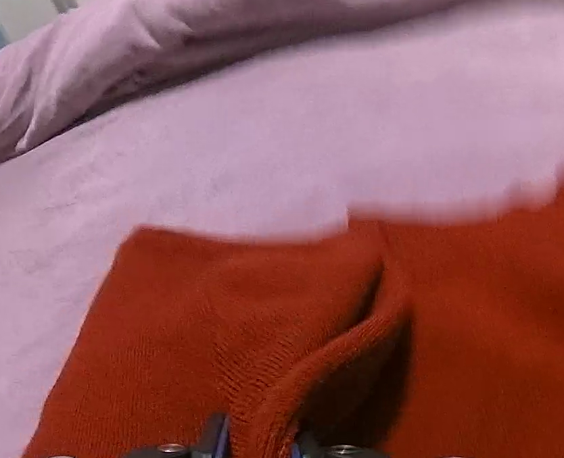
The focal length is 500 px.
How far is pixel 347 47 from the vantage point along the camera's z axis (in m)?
0.611

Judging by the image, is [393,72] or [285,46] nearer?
[393,72]

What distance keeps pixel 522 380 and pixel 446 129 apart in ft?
0.831

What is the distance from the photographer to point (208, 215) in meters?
0.374

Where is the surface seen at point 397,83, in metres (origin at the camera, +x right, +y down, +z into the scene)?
(0.112, -0.143, 0.467)

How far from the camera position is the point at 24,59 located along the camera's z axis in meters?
0.794

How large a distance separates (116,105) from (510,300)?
2.366 feet

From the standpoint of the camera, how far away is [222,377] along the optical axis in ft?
0.520

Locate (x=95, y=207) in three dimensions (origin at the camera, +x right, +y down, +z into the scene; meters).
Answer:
(-0.181, -0.025, 0.469)

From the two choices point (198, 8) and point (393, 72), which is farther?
point (198, 8)

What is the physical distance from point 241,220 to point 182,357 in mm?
188

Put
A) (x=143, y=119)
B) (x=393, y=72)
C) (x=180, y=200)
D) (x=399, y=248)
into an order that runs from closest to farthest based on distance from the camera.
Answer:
(x=399, y=248)
(x=180, y=200)
(x=393, y=72)
(x=143, y=119)

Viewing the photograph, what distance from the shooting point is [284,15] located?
0.651 metres

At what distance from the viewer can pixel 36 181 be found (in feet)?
2.031

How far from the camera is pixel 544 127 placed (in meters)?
0.327

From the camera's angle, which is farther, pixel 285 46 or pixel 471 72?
pixel 285 46

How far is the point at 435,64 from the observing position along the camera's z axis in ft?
1.581

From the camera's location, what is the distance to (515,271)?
184 mm

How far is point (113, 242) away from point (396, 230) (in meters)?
0.250

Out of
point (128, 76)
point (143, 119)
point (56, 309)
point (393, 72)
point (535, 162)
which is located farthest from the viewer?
point (128, 76)

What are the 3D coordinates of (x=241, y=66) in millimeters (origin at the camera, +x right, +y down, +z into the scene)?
(-54, -233, 691)

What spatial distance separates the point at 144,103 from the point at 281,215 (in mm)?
467

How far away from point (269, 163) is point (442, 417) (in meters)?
0.292
